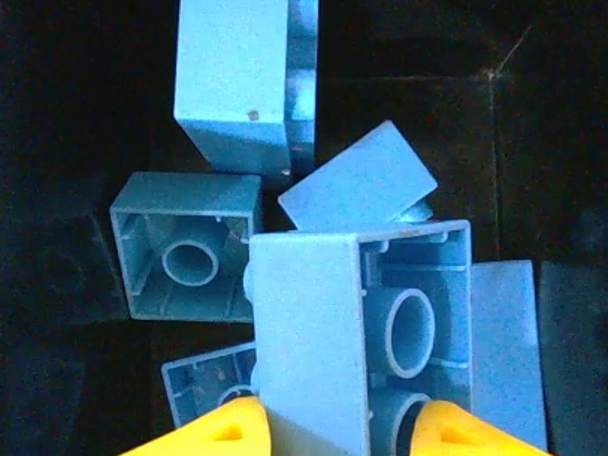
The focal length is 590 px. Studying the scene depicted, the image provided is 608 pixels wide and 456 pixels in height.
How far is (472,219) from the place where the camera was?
16.3cm

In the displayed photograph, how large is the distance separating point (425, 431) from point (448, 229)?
3.1cm

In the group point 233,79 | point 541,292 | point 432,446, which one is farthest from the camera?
point 541,292

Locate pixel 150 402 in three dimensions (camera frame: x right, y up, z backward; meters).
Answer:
(-0.041, -0.047, -0.156)

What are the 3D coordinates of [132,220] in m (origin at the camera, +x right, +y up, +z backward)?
(-0.039, 0.002, -0.136)

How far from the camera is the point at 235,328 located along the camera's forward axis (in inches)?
6.31

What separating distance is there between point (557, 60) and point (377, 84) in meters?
0.056

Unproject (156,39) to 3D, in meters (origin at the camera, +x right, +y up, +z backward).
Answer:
(-0.035, 0.045, -0.143)

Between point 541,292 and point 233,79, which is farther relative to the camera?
point 541,292

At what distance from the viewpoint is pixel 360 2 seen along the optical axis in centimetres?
12.7

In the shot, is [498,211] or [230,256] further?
[498,211]

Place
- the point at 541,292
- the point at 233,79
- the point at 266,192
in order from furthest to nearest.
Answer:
the point at 266,192 > the point at 541,292 > the point at 233,79

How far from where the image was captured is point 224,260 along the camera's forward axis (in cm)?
14.2

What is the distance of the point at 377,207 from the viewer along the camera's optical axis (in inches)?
5.21

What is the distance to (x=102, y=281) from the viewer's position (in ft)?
0.422

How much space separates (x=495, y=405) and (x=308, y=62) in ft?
0.276

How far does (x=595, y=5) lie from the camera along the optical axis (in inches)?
4.15

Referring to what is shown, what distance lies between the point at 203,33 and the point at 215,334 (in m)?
0.084

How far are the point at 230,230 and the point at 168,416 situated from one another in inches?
2.22

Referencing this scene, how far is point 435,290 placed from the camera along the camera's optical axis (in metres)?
0.096

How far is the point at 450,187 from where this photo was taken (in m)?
0.164

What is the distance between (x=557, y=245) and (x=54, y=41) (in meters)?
0.108

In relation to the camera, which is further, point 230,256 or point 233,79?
point 230,256
